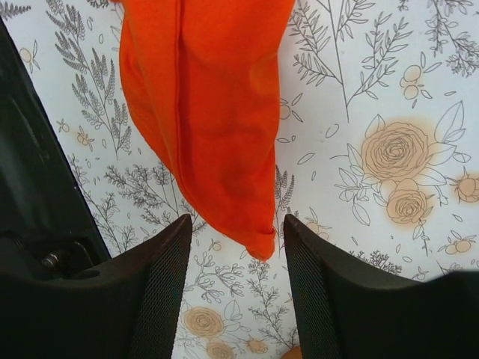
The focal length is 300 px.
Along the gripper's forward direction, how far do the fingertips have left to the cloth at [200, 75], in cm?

6.0

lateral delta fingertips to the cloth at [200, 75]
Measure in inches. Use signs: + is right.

-0.8

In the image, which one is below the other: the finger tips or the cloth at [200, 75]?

the finger tips

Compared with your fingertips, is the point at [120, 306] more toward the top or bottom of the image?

bottom

